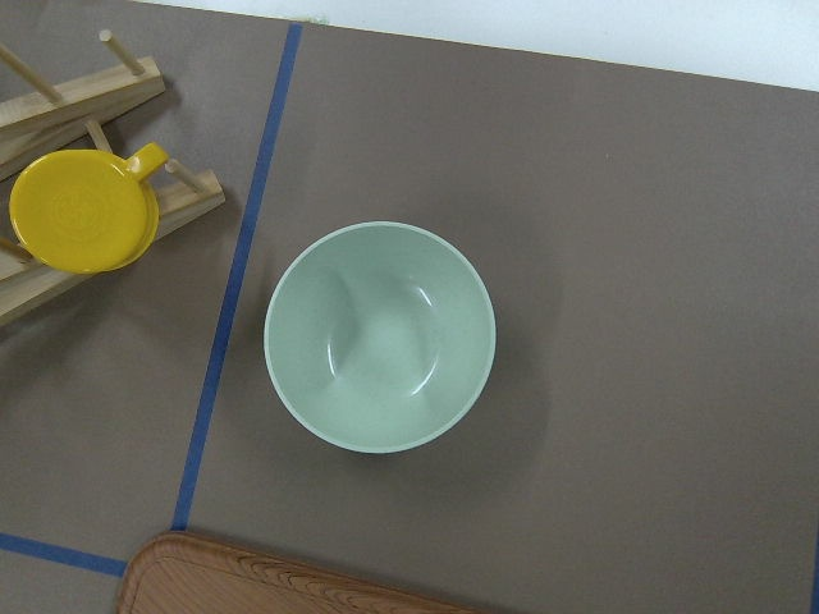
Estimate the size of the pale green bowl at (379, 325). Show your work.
Physical span ≈ 13.2 cm
Edge pixels: (264, 337), (494, 337)
Span in pixels = 494 − 264 = 230 px
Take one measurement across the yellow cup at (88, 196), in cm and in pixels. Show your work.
Physical span ≈ 6.6 cm
Edge pixels: (85, 149), (94, 272)
Span in pixels = √((94 − 85)² + (272 − 149)²) = 123 px
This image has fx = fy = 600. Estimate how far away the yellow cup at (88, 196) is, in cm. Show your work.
Distance from the camera = focal length × physical span / span in pixels = 600 × 6.6 / 123 = 32.2 cm
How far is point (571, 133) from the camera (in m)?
0.414
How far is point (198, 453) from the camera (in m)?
0.393
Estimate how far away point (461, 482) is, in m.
0.380
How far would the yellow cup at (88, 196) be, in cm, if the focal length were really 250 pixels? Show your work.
Distance from the camera = focal length × physical span / span in pixels = 250 × 6.6 / 123 = 13.4 cm
